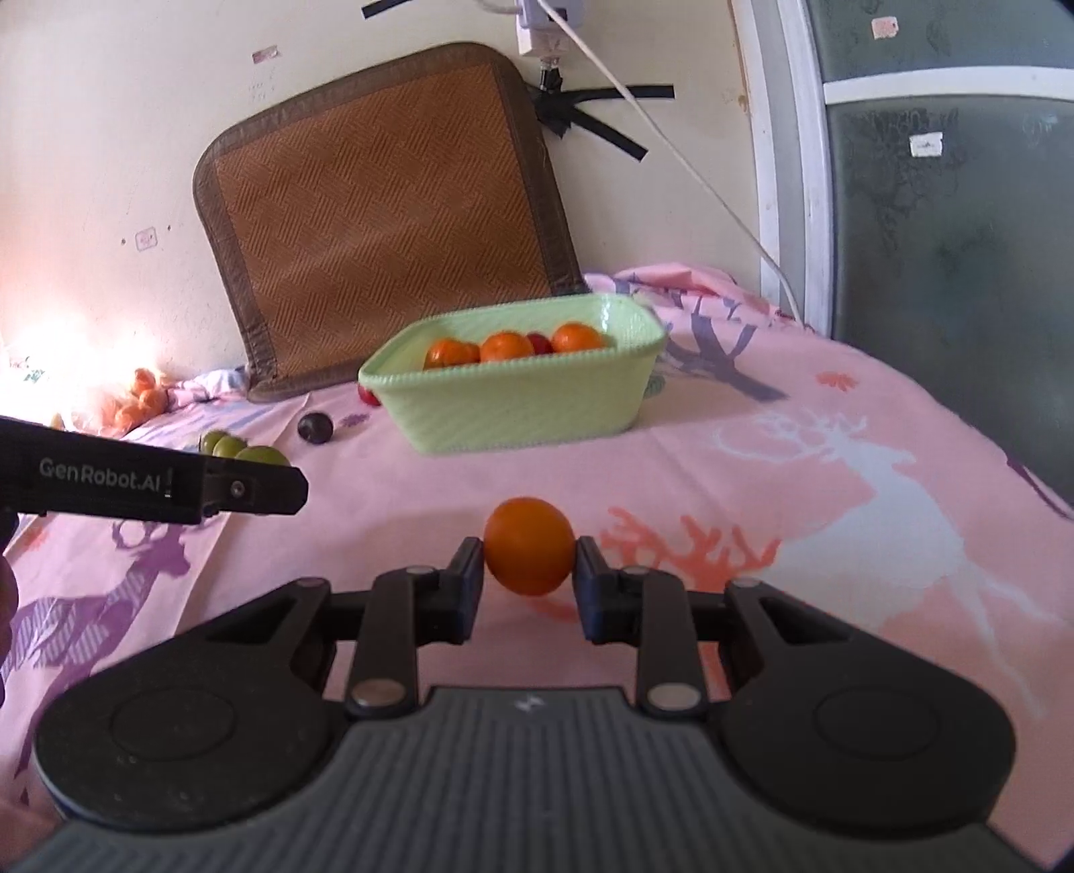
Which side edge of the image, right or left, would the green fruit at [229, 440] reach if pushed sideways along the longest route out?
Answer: Right.
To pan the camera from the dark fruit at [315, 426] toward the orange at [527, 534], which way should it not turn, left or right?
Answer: Left.
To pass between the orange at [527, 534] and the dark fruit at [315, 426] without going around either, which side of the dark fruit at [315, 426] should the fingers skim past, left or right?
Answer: Right.
